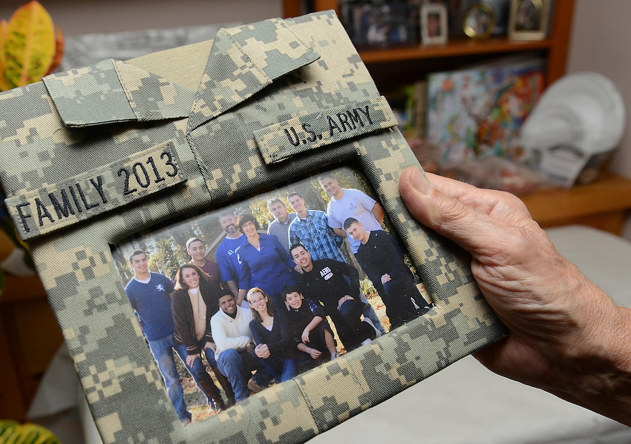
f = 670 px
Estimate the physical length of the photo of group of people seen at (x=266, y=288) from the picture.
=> That's around 14.4 cm.
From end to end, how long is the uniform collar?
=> I'd guess 14.2 cm.
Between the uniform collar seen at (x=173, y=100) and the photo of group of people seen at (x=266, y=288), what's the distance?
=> Approximately 11.3 cm.
